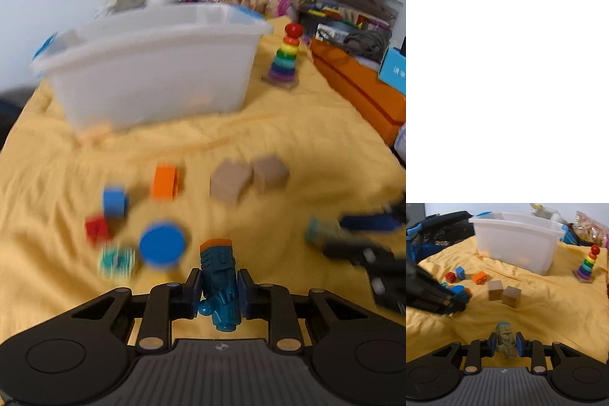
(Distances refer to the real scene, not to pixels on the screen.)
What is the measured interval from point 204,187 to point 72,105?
0.179 meters

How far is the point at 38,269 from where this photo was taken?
16.2 cm

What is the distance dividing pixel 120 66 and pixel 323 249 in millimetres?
254

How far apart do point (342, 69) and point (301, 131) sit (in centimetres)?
23.2

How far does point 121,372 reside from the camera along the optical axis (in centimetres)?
4.4

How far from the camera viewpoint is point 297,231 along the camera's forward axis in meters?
0.192

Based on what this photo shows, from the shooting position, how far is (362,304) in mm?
147

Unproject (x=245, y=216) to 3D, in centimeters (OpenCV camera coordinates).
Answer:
(3.7, 1.2, 20.3)

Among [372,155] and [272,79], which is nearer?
[372,155]

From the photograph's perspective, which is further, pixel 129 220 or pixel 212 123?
pixel 212 123

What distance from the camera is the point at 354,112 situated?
308mm

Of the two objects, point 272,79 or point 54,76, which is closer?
point 54,76

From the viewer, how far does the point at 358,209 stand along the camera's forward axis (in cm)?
20.2

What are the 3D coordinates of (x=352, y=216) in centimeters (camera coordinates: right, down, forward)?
(12.7, 0.9, 17.0)

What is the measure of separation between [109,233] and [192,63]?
192mm

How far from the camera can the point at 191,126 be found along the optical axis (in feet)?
0.907

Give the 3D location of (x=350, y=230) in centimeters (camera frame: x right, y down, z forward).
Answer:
(12.6, 2.1, 17.1)

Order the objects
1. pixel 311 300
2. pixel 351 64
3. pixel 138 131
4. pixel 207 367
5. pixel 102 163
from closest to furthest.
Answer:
pixel 207 367, pixel 311 300, pixel 102 163, pixel 138 131, pixel 351 64

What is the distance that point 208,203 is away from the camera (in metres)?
0.212

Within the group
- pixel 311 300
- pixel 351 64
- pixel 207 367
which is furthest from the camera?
pixel 351 64

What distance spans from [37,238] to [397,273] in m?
0.289

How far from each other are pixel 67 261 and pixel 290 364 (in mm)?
191

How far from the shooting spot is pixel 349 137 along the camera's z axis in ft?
0.899
